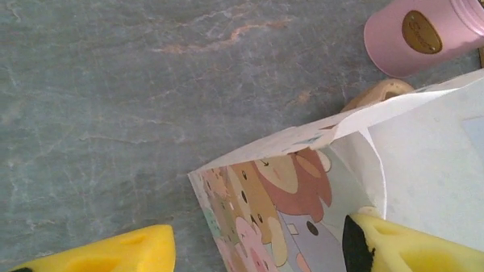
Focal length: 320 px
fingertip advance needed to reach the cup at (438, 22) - 11 inches.
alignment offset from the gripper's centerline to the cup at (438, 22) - 8 inches to the right, then 0 inches up.
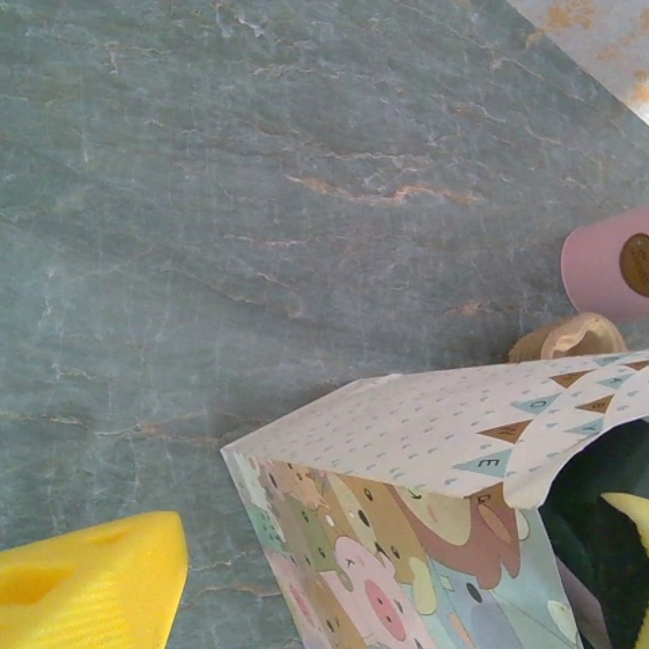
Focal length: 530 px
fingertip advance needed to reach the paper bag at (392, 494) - 2 inches.
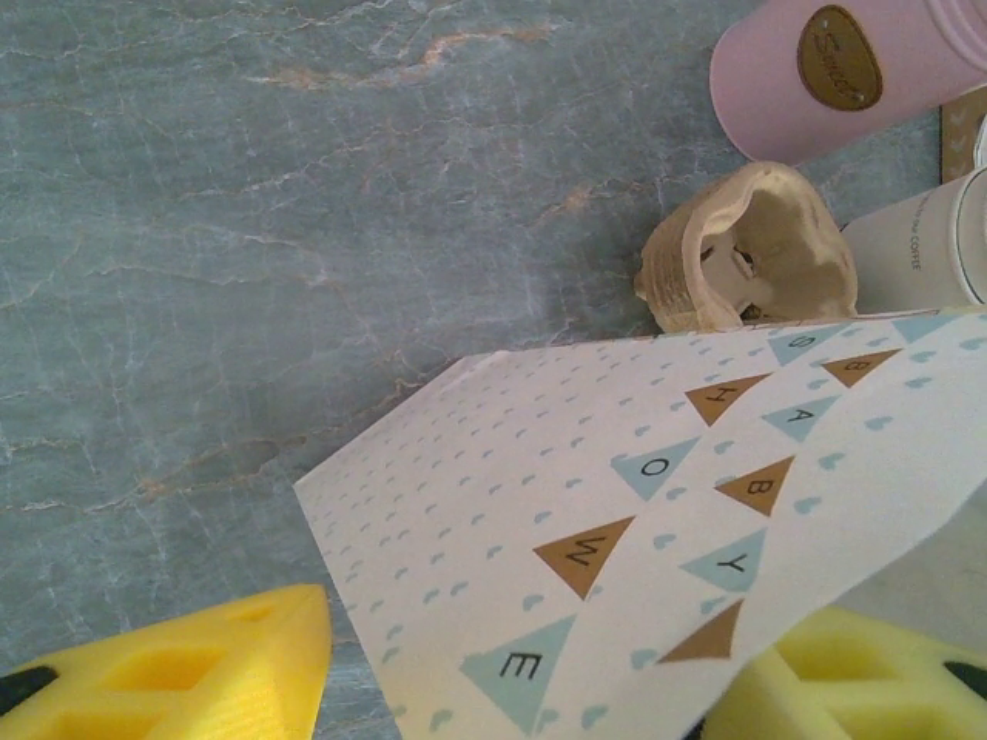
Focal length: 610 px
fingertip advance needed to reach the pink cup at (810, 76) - 12 inches.
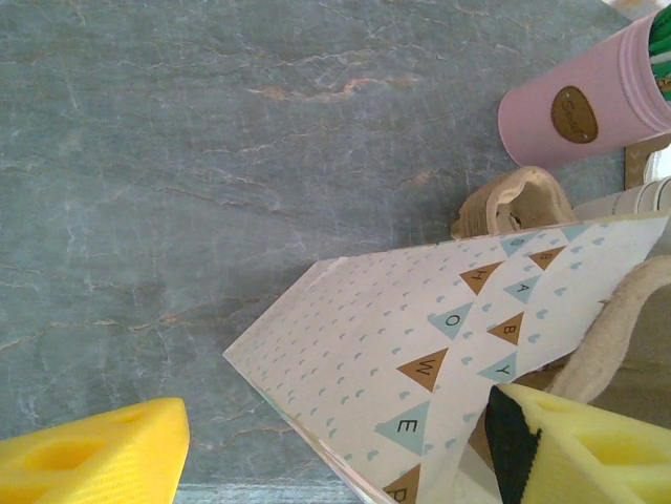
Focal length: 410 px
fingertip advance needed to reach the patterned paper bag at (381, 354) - 2 inches.
